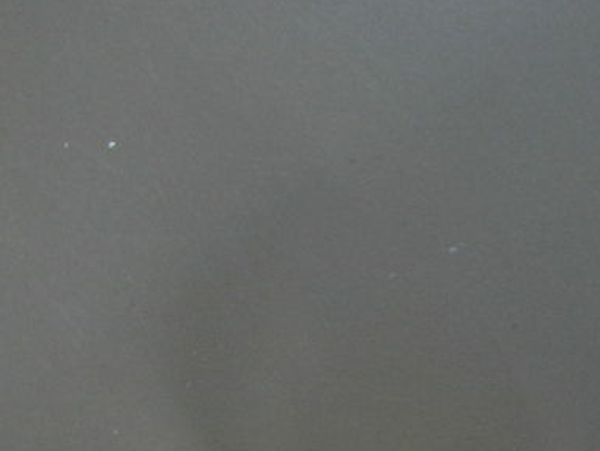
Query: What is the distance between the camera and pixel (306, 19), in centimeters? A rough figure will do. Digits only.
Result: 21
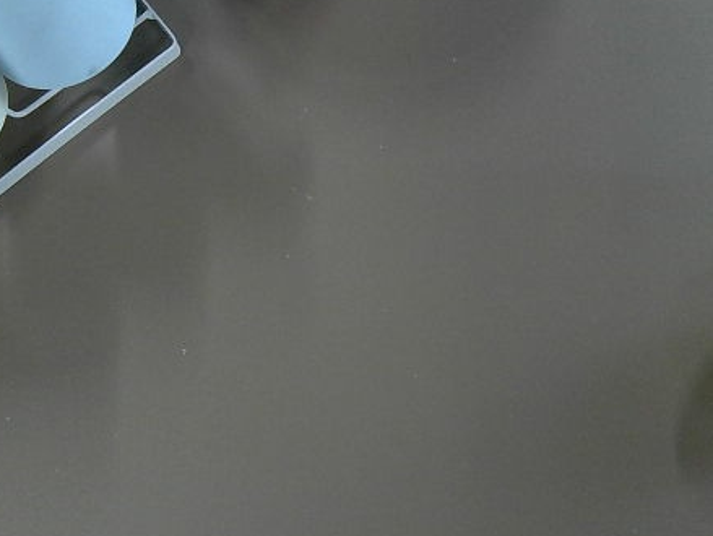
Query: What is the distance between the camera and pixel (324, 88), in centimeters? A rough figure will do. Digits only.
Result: 43
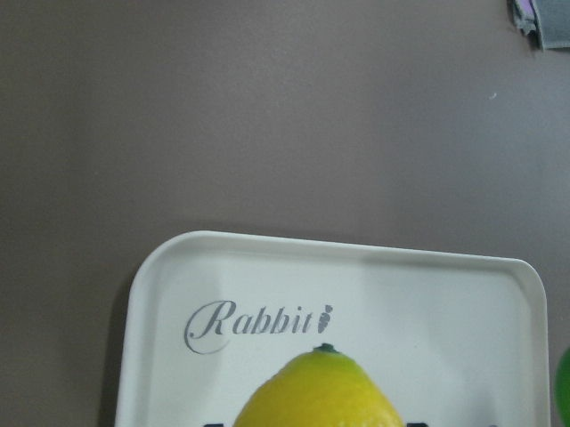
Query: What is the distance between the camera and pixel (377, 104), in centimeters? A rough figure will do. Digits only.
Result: 29
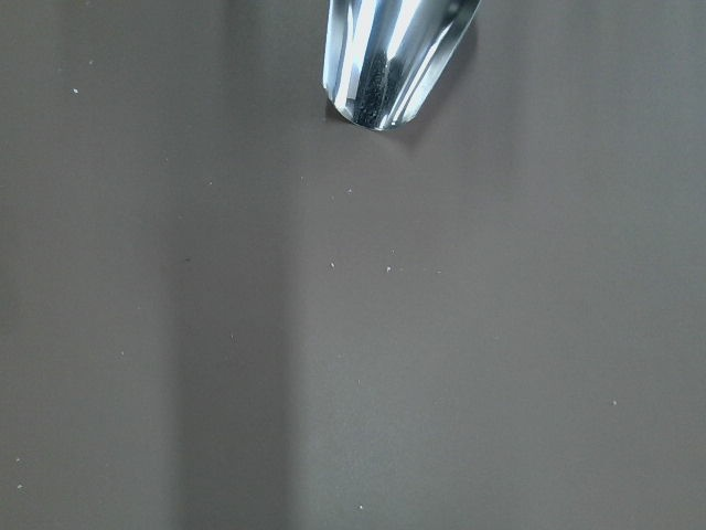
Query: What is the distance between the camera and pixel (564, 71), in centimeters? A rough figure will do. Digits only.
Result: 36
